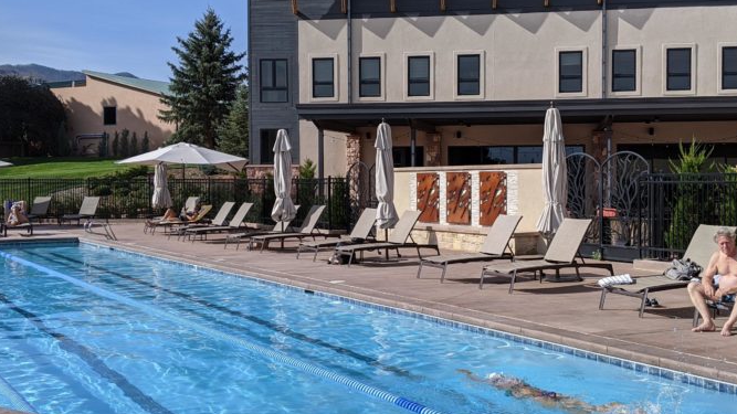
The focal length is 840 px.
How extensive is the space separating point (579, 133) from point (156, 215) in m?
16.1

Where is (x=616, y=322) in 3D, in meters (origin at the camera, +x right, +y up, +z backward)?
(2.73, -1.28, -9.17)

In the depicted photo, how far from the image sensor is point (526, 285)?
12.9 m

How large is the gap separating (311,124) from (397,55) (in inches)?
177

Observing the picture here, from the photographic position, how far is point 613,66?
2757 centimetres

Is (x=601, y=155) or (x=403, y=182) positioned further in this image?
(x=601, y=155)

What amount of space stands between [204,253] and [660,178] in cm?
988

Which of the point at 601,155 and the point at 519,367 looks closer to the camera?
the point at 519,367

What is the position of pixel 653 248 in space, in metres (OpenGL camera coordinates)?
(4.88, -0.72, -14.18)

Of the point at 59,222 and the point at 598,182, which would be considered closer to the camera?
the point at 598,182

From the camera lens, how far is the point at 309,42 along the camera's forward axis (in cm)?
3011

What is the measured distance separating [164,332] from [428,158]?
2070 cm

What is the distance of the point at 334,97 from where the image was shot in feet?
97.8

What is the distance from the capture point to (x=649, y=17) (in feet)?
89.7

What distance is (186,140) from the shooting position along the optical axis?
163 feet

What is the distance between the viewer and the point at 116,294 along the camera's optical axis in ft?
46.3

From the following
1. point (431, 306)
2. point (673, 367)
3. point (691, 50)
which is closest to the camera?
point (673, 367)

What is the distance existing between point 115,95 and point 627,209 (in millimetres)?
47882

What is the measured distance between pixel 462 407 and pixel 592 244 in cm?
1010

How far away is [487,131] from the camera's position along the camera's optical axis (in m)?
30.2

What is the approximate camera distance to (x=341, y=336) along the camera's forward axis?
10.1 meters

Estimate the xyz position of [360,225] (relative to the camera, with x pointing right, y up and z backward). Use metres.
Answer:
(-0.16, -0.39, -17.85)

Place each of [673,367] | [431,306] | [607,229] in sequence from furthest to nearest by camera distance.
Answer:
[607,229] > [431,306] > [673,367]
